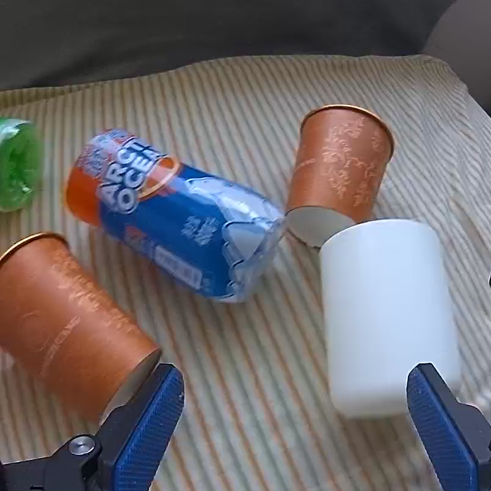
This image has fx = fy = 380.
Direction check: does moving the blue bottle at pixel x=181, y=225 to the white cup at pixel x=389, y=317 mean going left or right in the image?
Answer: Right
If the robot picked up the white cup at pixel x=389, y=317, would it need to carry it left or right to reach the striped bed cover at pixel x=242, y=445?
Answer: Left
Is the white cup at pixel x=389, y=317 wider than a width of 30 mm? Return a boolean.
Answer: True
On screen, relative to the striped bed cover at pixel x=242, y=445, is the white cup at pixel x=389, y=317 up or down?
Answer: Up
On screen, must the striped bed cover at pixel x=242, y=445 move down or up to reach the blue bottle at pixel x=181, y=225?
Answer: Up
